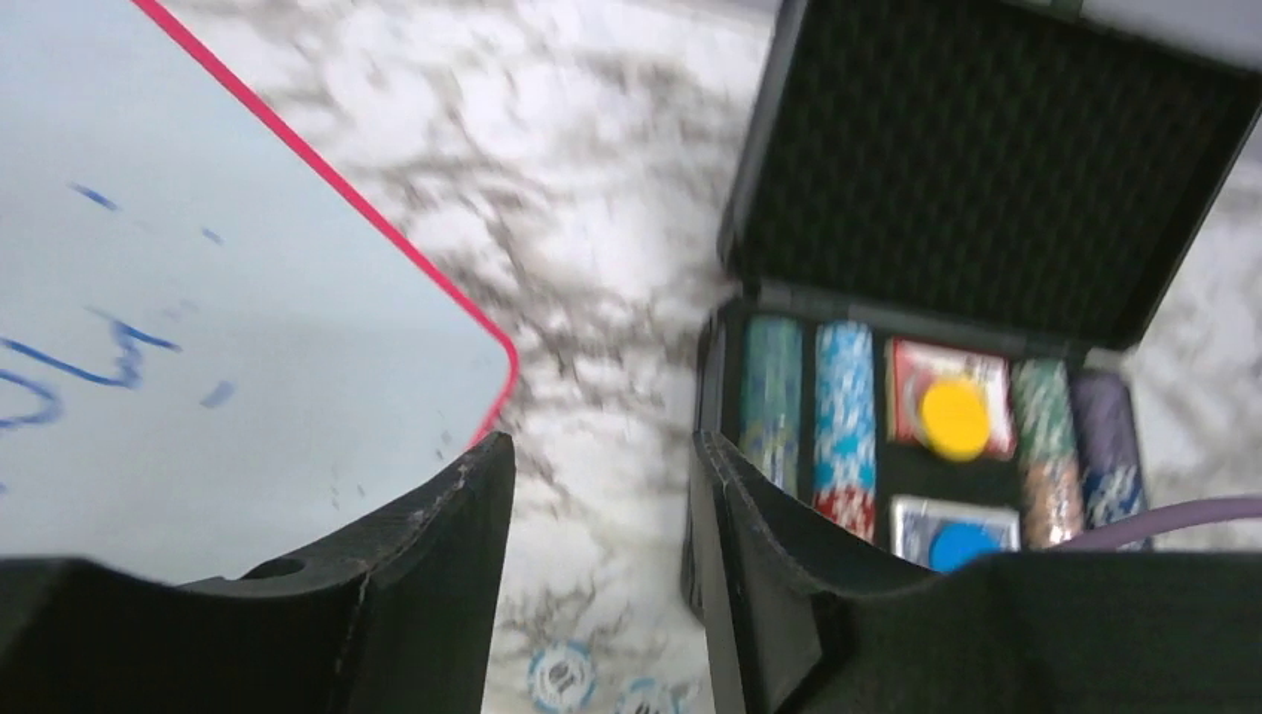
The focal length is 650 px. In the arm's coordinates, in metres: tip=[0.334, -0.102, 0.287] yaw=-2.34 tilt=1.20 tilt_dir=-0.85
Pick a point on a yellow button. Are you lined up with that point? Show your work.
Yellow button: pixel (953, 415)
Where the gripper would land if lowered straight down: (521, 529)
Gap right in the image ≈ 0.266 m
Gap up in the image ≈ 0.069 m
Image right, in the arm's axes = (cos(yaw), sin(yaw)) = (cos(-2.34), sin(-2.34)) = (-0.696, -0.718)
Image up, in the arm's axes = (-sin(yaw), cos(yaw)) = (0.718, -0.696)
Move = gap right × image right + gap up × image up = 0.266 × (-0.696, -0.718) + 0.069 × (0.718, -0.696) = (-0.136, -0.239) m
New position = tip + move = (0.334, -0.102) + (-0.136, -0.239) = (0.198, -0.341) m
Distance to move = √((-0.136)² + (-0.239)²) = 0.275 m
Lined up (within 0.02 m)? 0.275 ≥ 0.02, so no
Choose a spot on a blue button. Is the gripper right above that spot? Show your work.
Blue button: pixel (962, 542)
Where the gripper would land if lowered straight down: (521, 529)
Gap right in the image ≈ 0.260 m
Gap up in the image ≈ -0.010 m
Image right, in the arm's axes = (cos(yaw), sin(yaw)) = (cos(-2.34), sin(-2.34)) = (-0.696, -0.718)
Image up, in the arm's axes = (-sin(yaw), cos(yaw)) = (0.718, -0.696)
Move = gap right × image right + gap up × image up = 0.260 × (-0.696, -0.718) + (-0.010) × (0.718, -0.696) = (-0.188, -0.180) m
New position = tip + move = (0.334, -0.102) + (-0.188, -0.180) = (0.146, -0.282) m
Distance to move = √((-0.188)² + (-0.180)²) = 0.260 m
Lined up (within 0.02 m)? 0.260 ≥ 0.02, so no
